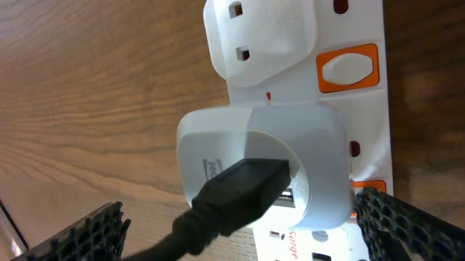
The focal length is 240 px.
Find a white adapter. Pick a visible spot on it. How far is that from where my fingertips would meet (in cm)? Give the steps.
Where the fingertips would meet: pixel (229, 215), depth ~ 9.5 cm
White adapter: pixel (298, 54), depth ~ 8.9 cm
Forward = object depth - fingertip depth = 8.9 - 9.5 = -0.6 cm
Right of the fingertips ~ 2.6 cm
Down from the fingertips ~ -6.3 cm
Total distance = sqrt(forward**2 + right**2 + down**2) = sqrt((-0.6)**2 + 2.6**2 + (-6.3)**2) = 6.8 cm
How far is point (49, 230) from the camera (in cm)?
36.3
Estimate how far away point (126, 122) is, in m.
0.199
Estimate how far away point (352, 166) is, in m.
0.095
